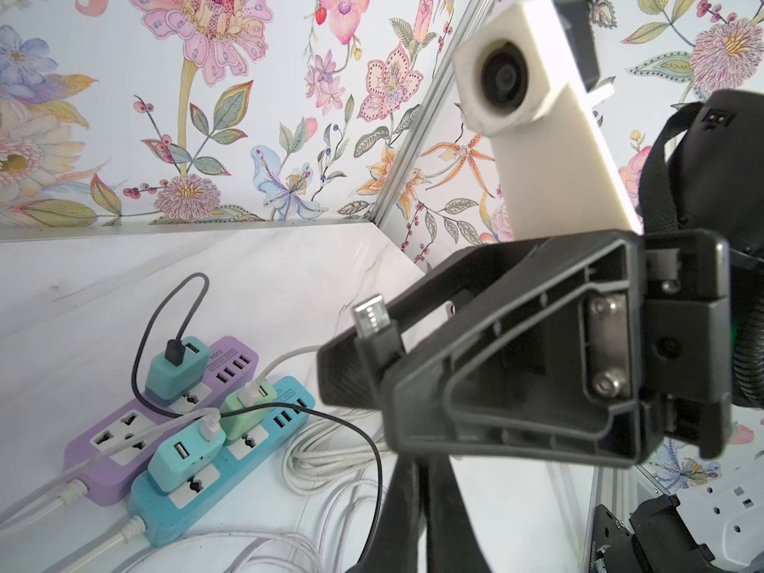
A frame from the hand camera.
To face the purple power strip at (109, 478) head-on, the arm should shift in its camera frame down.
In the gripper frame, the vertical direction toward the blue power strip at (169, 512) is down.
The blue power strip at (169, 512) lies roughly 27 centimeters from the fingertips.
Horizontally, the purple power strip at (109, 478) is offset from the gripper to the left.
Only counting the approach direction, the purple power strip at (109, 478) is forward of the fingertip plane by 9 centimeters.
